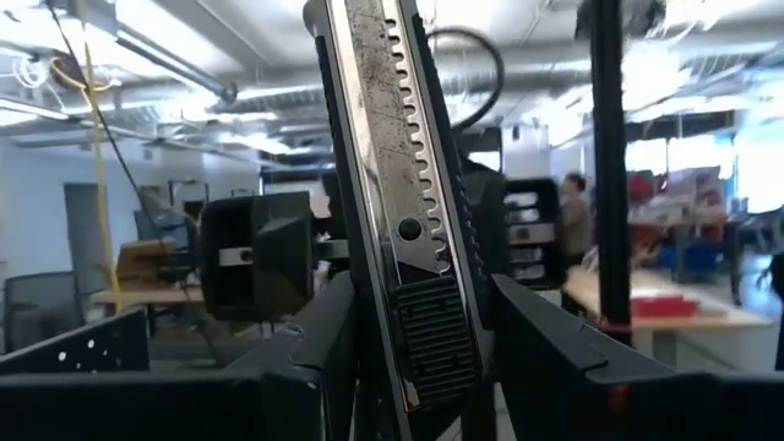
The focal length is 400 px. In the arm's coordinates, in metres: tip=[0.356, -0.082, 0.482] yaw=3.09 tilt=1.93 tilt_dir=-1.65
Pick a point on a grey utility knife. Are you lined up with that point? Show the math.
Grey utility knife: pixel (390, 184)
Spot straight below the gripper: (431, 293)
Gap right in the picture: about -0.009 m
Gap up in the picture: about -0.015 m, ignoring height (the point only appears above the landing spot because of the viewpoint)
Picture right, in the arm's axes = (cos(yaw), sin(yaw)) = (cos(3.09), sin(3.09)) = (-0.999, 0.052)
Picture up, in the arm's axes = (-sin(yaw), cos(yaw)) = (-0.052, -0.999)
Move = gap right * picture right + gap up * picture up = -0.009 * (-0.999, 0.052) + (-0.015) * (-0.052, -0.999) = (0.010, 0.015) m
Target = tip + move = (0.356, -0.082) + (0.010, 0.015) = (0.366, -0.067) m
Distance to move = sqrt(0.010^2 + 0.015^2) = 0.018 m
Lined up (within 0.02 m)? 0.018 < 0.02, so yes
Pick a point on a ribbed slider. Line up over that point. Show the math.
Ribbed slider: pixel (428, 337)
Spot straight below the gripper: (431, 293)
Gap right in the picture: about -0.003 m
Gap up in the picture: about -0.018 m
Picture right, in the arm's axes = (cos(yaw), sin(yaw)) = (cos(3.09), sin(3.09)) = (-0.999, 0.052)
Picture up, in the arm's axes = (-sin(yaw), cos(yaw)) = (-0.052, -0.999)
Move = gap right * picture right + gap up * picture up = -0.003 * (-0.999, 0.052) + (-0.018) * (-0.052, -0.999) = (0.004, 0.018) m
Target = tip + move = (0.356, -0.082) + (0.004, 0.018) = (0.360, -0.064) m
Distance to move = sqrt(0.004^2 + 0.018^2) = 0.018 m
Lined up already (within 0.02 m)? 0.018 < 0.02, so yes
